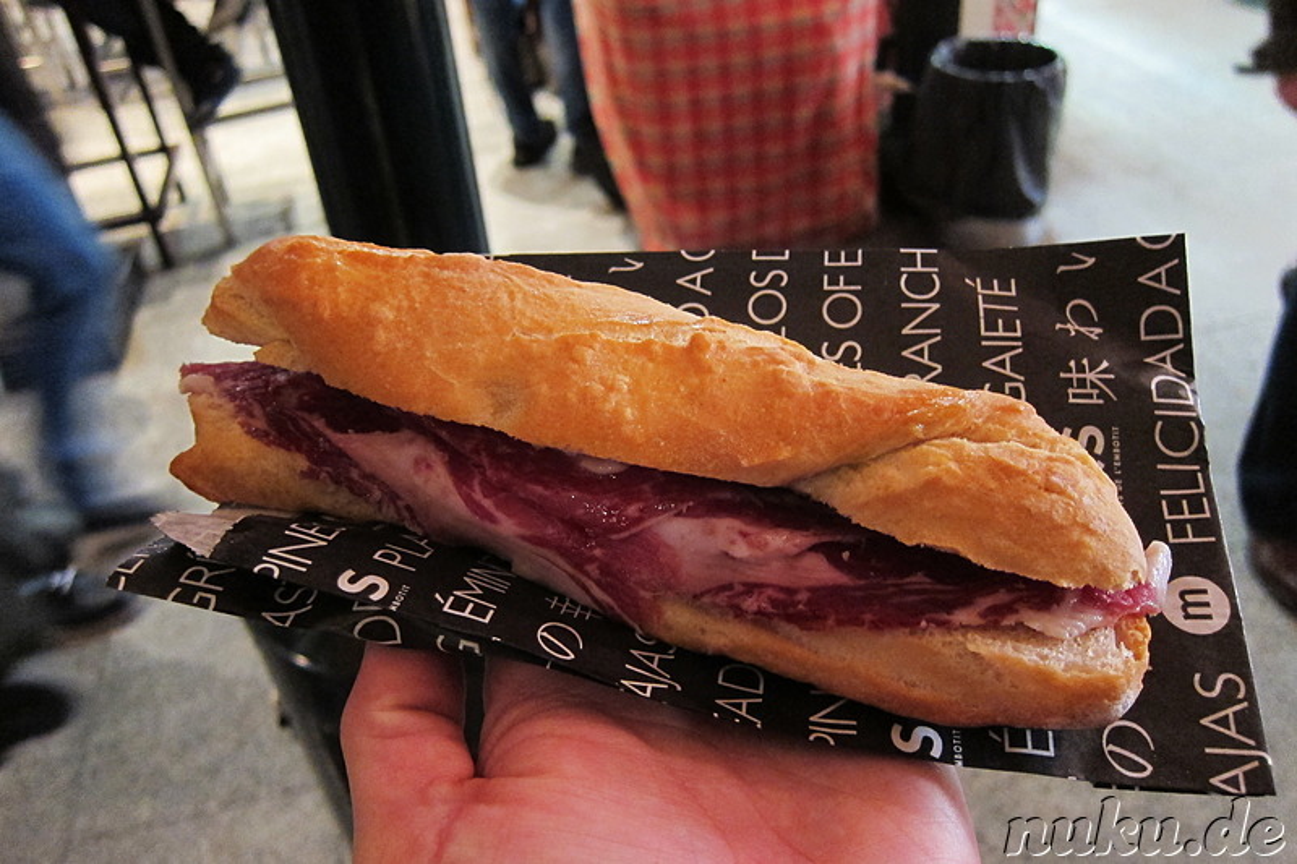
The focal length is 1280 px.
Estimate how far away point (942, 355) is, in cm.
26.2
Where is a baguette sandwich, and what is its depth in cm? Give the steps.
Position in the image: (683, 480)
Edge pixels: (205, 318), (1145, 618)
Size in pixels = sqrt((1145 - 205)^2 + (618 - 318)^2) = 987 px
True size: about 17.0 cm
Distance = focal length * true size / size in pixels = 1280 * 17.0 / 987 = 22.0 cm
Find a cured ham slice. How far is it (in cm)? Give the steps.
Position in the image: (636, 526)
Edge pixels: (190, 388), (1155, 607)
Size in pixels = sqrt((1155 - 190)^2 + (607 - 388)^2) = 990 px
True size: about 17.4 cm
Distance = focal length * true size / size in pixels = 1280 * 17.4 / 990 = 22.5 cm
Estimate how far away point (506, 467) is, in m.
0.230
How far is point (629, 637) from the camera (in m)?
0.228
